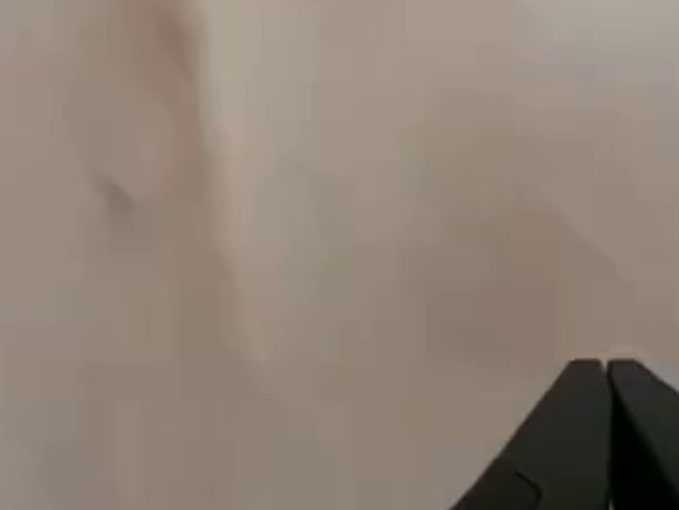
[request] Give me the range from the camera to the surface at (555, 352).
[reply] 4.6 inches.
[request] Give me the range from the camera to the surface at (274, 449).
[reply] 5.0 inches.
[request] Give me the range from the camera to the surface at (461, 371).
[reply] 4.7 inches.
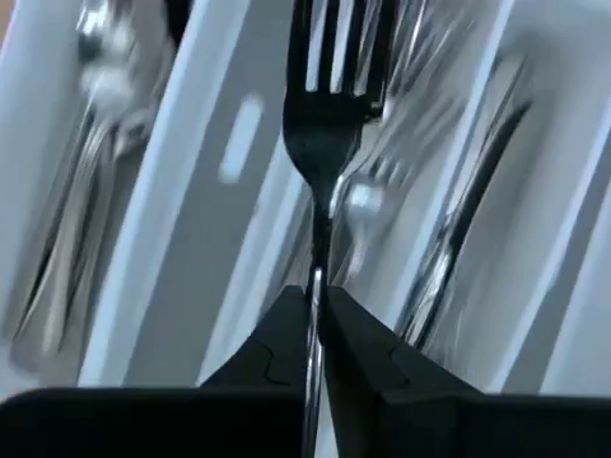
[request] Give me the range from the camera to the surface at (415, 206).
[reply] 7.5 inches.
[request] Give me the range from the camera to the surface at (136, 194).
[reply] 6.6 inches.
[request] Give me the range from the camera to the surface at (569, 372).
[reply] 8.3 inches.
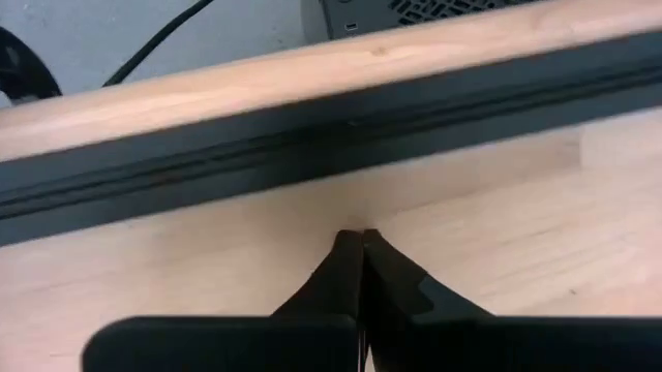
[request] Give me the range from the camera to the surface at (261, 295).
[reply] 4.0 inches.
[request] Give me the range from the camera to the surface at (181, 100).
[reply] 3.1 inches.
[request] Give me the range from the camera to the surface at (384, 187).
[reply] 3.8 inches.
